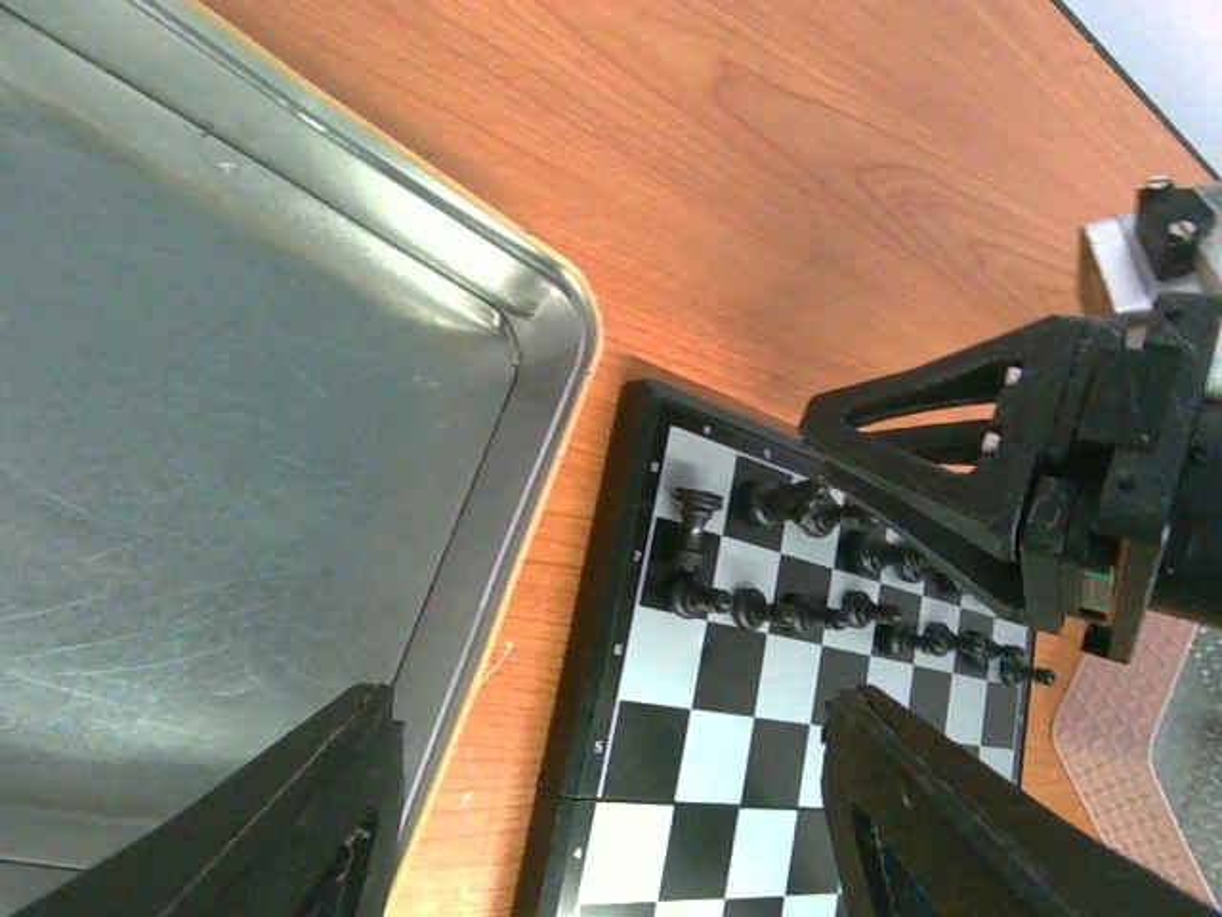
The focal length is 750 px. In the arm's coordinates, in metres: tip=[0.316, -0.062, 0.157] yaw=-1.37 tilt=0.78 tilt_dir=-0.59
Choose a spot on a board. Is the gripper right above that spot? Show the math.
Board: at (680, 791)
Going straight down, the gripper lands at: (332, 620)
Gap right in the image: about 0.117 m
Gap up in the image: about -0.068 m
Image right, in the arm's axes = (cos(yaw), sin(yaw)) = (cos(-1.37), sin(-1.37)) = (0.199, -0.980)
Image up, in the arm's axes = (-sin(yaw), cos(yaw)) = (0.980, 0.199)
Move = gap right * image right + gap up * image up = 0.117 * (0.199, -0.980) + (-0.068) * (0.980, 0.199) = (-0.043, -0.128) m
New position = tip + move = (0.316, -0.062) + (-0.043, -0.128) = (0.273, -0.190) m
Distance to move = sqrt((-0.043)^2 + (-0.128)^2) = 0.135 m
Lined up (within 0.02 m)? 0.135 >= 0.02, so no
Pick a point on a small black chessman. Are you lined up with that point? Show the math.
Small black chessman: at (804, 505)
Going straight down, the gripper lands at: (332, 620)
Gap right in the image: about 0.156 m
Gap up in the image: about 0.033 m
Image right, in the arm's axes = (cos(yaw), sin(yaw)) = (cos(-1.37), sin(-1.37)) = (0.199, -0.980)
Image up, in the arm's axes = (-sin(yaw), cos(yaw)) = (0.980, 0.199)
Move = gap right * image right + gap up * image up = 0.156 * (0.199, -0.980) + 0.033 * (0.980, 0.199) = (0.063, -0.146) m
New position = tip + move = (0.316, -0.062) + (0.063, -0.146) = (0.379, -0.208) m
Distance to move = sqrt(0.063^2 + (-0.146)^2) = 0.159 m
Lined up (within 0.02 m)? 0.159 >= 0.02, so no
